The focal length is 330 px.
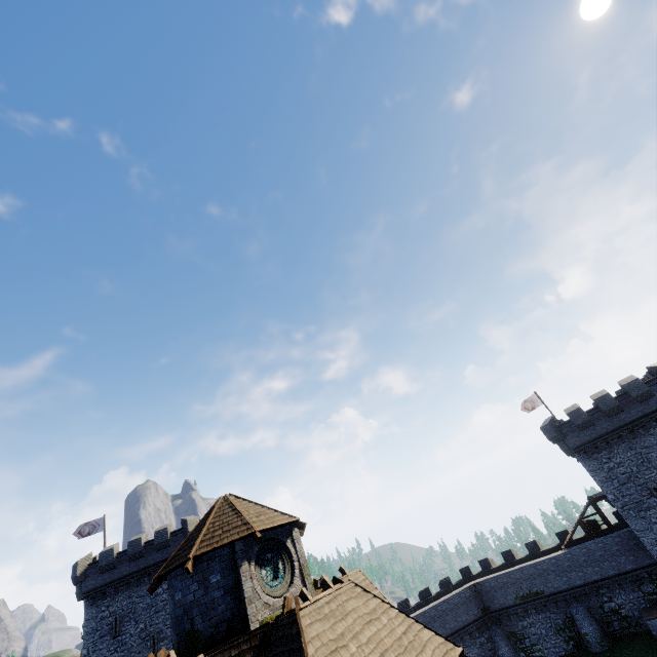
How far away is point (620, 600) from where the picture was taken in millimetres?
29219

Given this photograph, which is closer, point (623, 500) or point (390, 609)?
point (390, 609)

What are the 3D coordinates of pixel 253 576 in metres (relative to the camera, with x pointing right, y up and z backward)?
(-2.82, -9.27, -12.28)

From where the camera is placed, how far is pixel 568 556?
31.6 metres

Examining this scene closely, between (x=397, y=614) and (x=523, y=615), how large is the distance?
32.7 m

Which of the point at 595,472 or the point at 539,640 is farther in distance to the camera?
the point at 539,640

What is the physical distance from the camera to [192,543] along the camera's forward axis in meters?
13.2

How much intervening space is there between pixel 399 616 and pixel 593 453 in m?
28.2

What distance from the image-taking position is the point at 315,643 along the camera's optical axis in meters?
9.67

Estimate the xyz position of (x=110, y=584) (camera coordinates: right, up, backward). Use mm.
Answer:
(-20866, -24499, -31422)

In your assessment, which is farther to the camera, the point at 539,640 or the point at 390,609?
the point at 539,640

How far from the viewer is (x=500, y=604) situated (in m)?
33.9

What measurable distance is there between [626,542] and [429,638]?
100 feet

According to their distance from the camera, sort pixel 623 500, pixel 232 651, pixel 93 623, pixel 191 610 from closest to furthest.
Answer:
1. pixel 232 651
2. pixel 191 610
3. pixel 623 500
4. pixel 93 623

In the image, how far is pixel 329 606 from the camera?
36.4 feet

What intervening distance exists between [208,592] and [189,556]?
4.60 ft

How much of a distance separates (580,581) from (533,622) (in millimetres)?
6542

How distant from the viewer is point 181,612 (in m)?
11.9

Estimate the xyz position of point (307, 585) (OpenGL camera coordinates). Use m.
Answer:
(-0.87, -10.62, -13.57)

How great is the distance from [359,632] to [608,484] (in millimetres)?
30109

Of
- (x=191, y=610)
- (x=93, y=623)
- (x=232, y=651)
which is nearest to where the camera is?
(x=232, y=651)

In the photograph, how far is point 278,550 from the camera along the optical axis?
45.5 feet

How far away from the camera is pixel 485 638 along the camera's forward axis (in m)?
33.6
